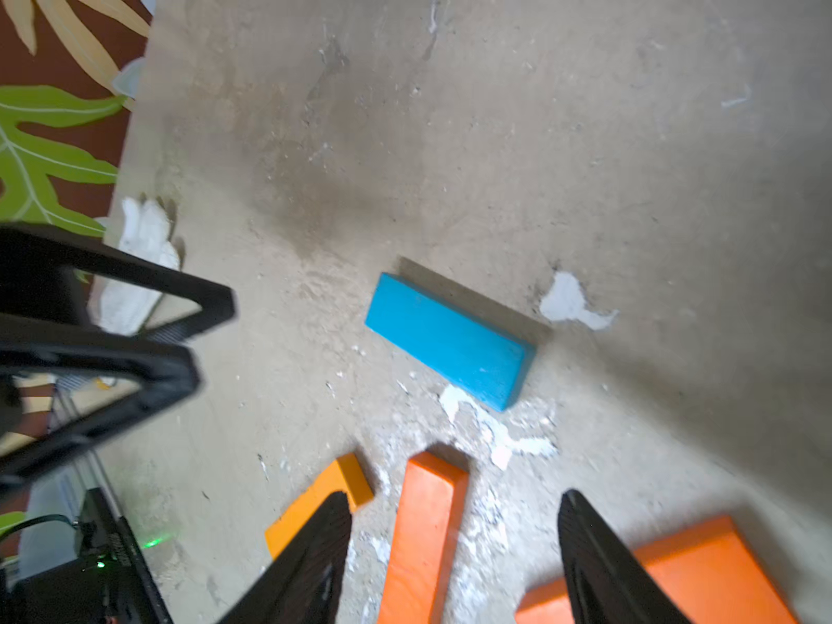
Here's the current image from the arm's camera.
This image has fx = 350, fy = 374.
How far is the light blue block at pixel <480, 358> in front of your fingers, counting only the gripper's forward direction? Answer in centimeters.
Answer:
Approximately 6.9 centimeters.
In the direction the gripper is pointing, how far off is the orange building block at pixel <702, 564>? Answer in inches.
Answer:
Approximately 0.2 inches.
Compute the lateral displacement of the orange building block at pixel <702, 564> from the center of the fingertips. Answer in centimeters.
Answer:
8.1 centimeters right.
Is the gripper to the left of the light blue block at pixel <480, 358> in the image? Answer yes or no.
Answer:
Yes.
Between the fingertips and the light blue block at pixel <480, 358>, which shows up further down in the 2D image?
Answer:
The fingertips.
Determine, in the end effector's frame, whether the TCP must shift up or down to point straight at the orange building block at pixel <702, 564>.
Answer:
Down.
